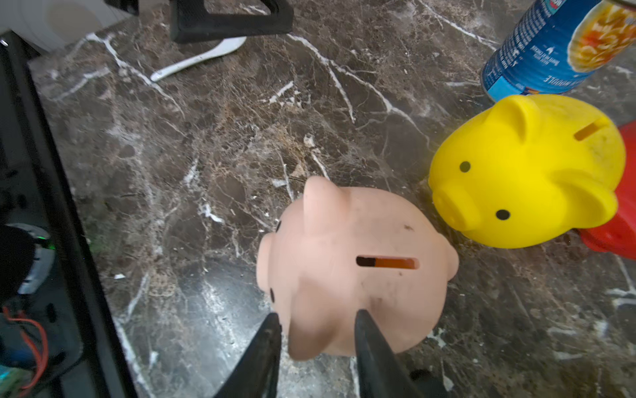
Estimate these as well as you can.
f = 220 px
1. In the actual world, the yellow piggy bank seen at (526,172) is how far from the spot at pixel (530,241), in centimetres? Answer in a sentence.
The Euclidean distance from the yellow piggy bank seen at (526,172) to the spot at pixel (530,241) measures 4.9 cm.
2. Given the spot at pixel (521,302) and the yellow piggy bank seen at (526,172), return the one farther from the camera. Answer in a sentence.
Looking at the spot at pixel (521,302) and the yellow piggy bank seen at (526,172), the one further back is the spot at pixel (521,302).
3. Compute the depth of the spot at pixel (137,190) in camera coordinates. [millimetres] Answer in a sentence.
The distance from the camera to the spot at pixel (137,190) is 229 mm.
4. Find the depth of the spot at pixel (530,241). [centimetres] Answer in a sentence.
In this image, the depth of the spot at pixel (530,241) is roughly 15.0 cm.
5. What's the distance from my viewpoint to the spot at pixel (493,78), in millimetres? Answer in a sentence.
From the lens, the spot at pixel (493,78) is about 253 mm away.
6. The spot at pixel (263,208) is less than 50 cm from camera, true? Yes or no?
yes
